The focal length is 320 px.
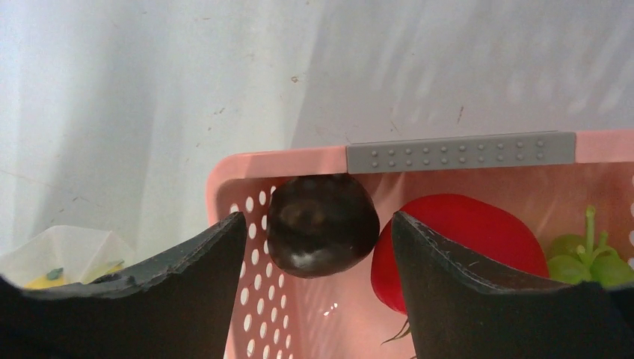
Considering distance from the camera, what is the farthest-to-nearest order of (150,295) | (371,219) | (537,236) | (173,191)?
(173,191) > (537,236) > (371,219) > (150,295)

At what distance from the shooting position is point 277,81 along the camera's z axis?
8.37 inches

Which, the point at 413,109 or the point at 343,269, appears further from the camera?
the point at 413,109

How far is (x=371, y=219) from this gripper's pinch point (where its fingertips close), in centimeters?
2.6

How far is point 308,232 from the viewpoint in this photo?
146mm

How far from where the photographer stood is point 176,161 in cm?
24.0

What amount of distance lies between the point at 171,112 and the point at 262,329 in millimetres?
163

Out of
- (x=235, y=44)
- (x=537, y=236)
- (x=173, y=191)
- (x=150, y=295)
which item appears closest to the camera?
(x=150, y=295)

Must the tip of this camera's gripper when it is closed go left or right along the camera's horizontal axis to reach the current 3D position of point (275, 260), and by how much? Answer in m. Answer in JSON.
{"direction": "left", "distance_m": 0.022}

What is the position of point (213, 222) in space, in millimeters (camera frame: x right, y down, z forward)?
(-47, 18, 143)

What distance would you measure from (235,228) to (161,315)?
0.059 meters

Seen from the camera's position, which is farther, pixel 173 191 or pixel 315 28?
pixel 173 191

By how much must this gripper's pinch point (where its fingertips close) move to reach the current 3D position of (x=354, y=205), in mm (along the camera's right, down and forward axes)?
(17, -6, 0)

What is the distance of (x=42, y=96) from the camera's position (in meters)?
0.257

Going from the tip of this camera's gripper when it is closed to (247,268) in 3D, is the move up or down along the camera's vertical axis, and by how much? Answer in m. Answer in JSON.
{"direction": "down", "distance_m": 0.027}

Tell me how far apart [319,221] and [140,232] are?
18.6 cm

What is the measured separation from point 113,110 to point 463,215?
254 millimetres

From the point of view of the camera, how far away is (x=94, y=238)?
0.271 metres

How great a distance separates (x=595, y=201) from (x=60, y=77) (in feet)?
1.237

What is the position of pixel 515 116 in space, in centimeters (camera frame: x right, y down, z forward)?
(11.4, -3.7, 18.5)

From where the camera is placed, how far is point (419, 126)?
0.648 feet

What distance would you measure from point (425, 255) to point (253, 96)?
16.2 centimetres

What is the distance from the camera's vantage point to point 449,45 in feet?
0.612

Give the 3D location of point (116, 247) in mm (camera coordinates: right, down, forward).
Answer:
(-170, 56, 267)

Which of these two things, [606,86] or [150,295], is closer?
[150,295]

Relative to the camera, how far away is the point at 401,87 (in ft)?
0.644

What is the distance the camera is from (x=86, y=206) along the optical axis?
0.267 metres
